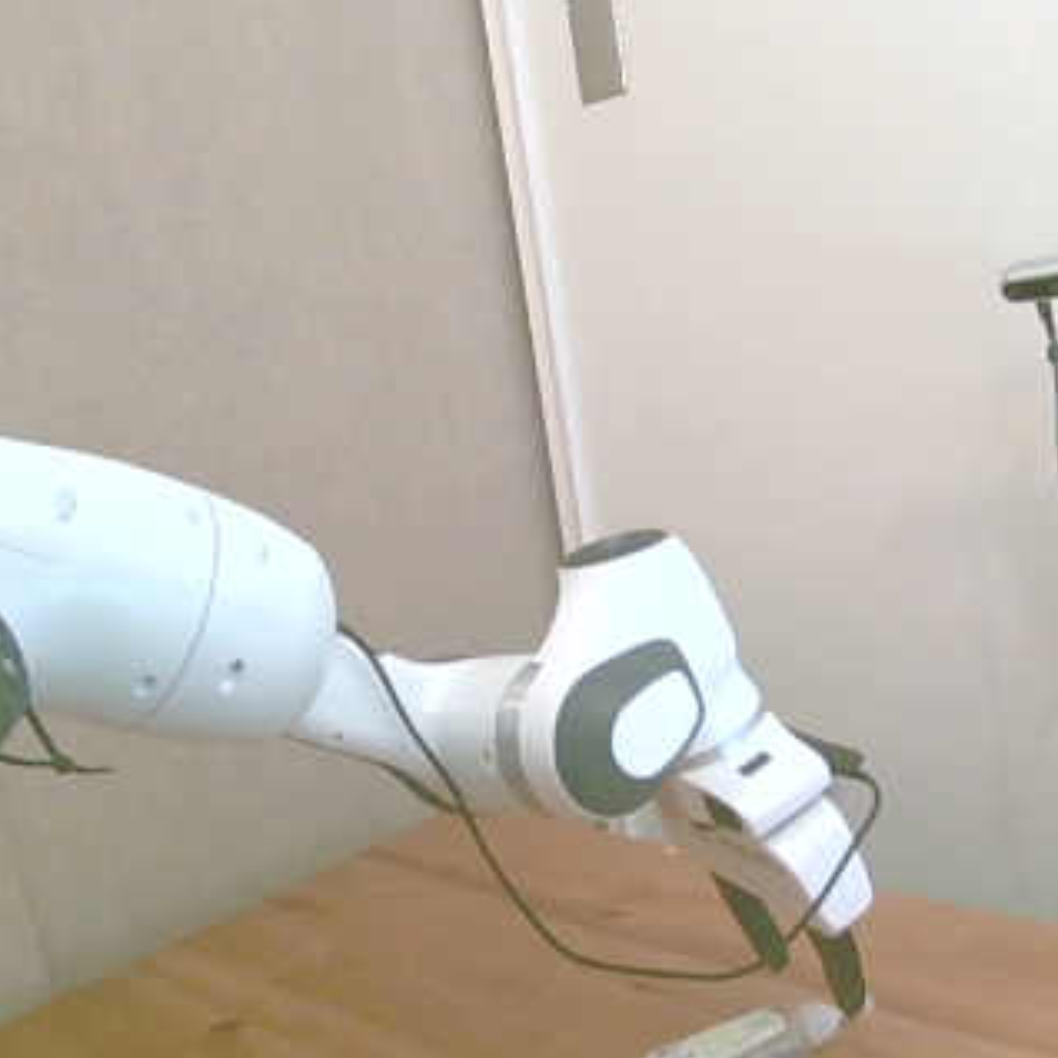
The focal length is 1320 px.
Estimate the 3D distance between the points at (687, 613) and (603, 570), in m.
0.055
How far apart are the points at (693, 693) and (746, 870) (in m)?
0.157
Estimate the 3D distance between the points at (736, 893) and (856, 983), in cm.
10.5
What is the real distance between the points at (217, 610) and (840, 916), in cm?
40.9
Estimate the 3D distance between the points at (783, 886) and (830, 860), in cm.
4.8
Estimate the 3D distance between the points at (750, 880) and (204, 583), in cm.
43.4
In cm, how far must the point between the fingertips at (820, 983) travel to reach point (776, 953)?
4.2
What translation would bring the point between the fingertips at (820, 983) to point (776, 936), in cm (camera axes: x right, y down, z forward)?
-2.7, -2.6, 2.7
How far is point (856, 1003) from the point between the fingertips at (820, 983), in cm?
4.9
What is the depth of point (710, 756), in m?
0.788
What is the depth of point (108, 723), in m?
0.544
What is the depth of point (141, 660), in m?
0.521
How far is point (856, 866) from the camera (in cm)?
77.8
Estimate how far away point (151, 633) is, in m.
0.519
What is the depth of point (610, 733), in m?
0.700
